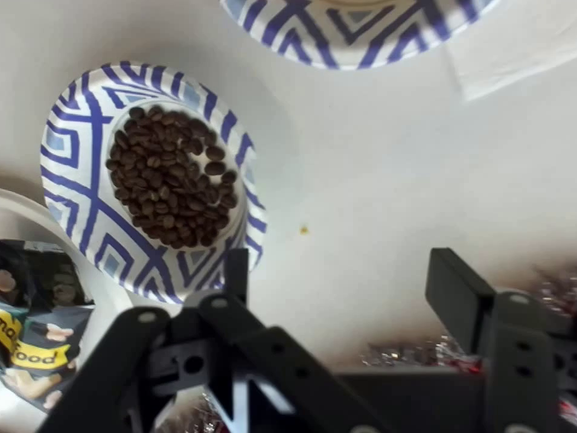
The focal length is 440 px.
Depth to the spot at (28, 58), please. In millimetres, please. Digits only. 278
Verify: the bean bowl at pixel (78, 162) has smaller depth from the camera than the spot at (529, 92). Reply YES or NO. NO
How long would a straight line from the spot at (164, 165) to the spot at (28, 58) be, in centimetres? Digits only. 11.3
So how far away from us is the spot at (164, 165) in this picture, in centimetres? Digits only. 28.0
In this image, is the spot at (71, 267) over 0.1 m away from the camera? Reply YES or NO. YES
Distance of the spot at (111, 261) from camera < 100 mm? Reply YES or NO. NO
